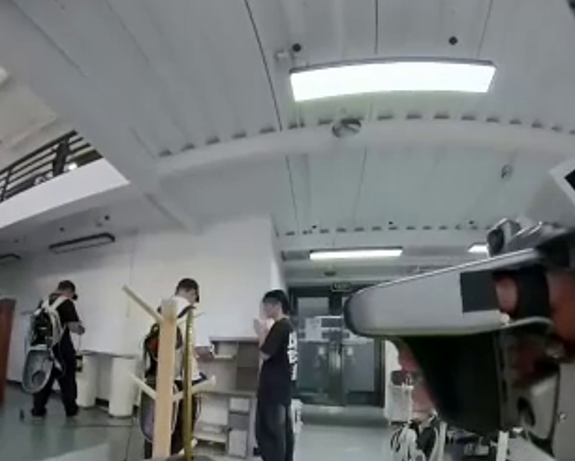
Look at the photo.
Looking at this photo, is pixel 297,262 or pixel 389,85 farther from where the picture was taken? pixel 297,262
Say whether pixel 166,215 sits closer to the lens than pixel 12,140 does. yes
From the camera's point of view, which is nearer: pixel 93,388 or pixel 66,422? pixel 66,422
